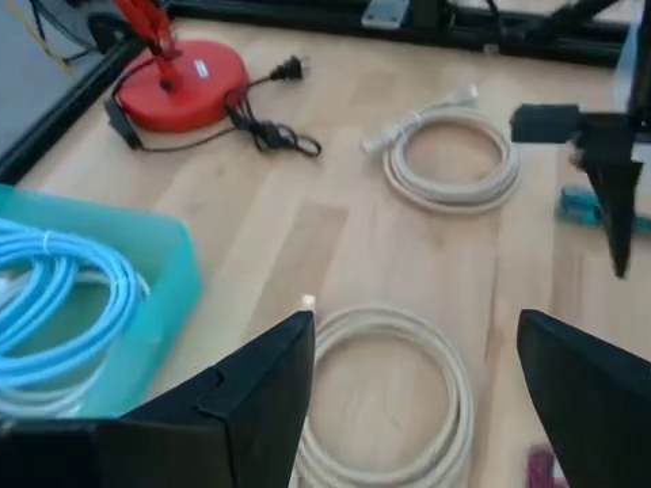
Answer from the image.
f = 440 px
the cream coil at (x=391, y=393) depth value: 32.3 centimeters
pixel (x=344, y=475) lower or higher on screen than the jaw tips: lower
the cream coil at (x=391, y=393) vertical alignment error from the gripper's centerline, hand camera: 15.5 centimeters down
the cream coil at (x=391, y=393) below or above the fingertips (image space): below
